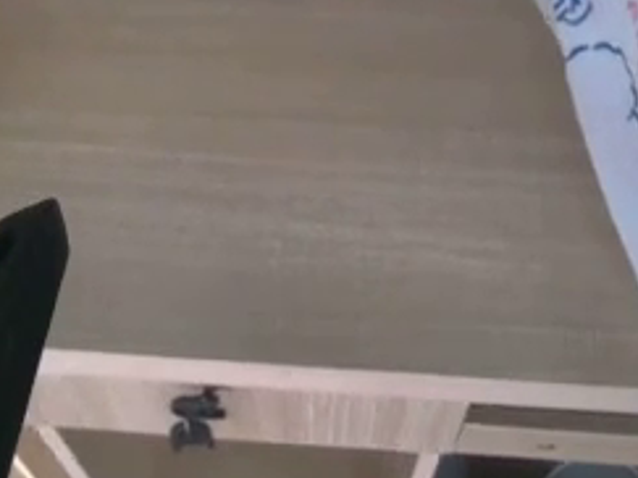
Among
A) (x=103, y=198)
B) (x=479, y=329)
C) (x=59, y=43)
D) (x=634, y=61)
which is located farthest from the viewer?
(x=59, y=43)

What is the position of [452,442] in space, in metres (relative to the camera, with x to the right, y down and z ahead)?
(0.078, 0.122, 0.522)

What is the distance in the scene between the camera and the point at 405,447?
533mm

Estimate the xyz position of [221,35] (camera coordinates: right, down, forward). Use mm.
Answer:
(-61, -124, 538)

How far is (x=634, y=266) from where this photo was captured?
0.41 meters

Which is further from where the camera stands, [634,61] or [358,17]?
[358,17]

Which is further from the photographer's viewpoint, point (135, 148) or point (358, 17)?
point (358, 17)

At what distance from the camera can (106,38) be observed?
1.749ft

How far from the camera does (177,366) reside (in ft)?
1.36

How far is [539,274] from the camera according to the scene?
444mm

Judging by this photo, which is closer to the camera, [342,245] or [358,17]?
[342,245]

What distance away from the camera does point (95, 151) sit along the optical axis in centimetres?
48.2

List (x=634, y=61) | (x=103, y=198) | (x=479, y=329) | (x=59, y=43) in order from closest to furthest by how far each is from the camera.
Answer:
(x=634, y=61) → (x=479, y=329) → (x=103, y=198) → (x=59, y=43)

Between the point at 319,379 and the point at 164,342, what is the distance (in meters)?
0.07

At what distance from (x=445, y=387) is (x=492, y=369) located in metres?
0.02

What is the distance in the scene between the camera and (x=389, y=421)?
1.631 ft

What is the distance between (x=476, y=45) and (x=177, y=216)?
0.710 feet

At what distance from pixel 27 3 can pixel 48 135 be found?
113 millimetres

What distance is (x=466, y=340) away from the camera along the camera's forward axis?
421 mm

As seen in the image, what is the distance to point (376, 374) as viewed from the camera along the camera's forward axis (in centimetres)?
40.9

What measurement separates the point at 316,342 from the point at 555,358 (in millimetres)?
114

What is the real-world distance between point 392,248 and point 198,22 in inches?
7.91

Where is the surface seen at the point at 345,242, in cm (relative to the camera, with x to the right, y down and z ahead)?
(1.2, 0.3, 45.1)
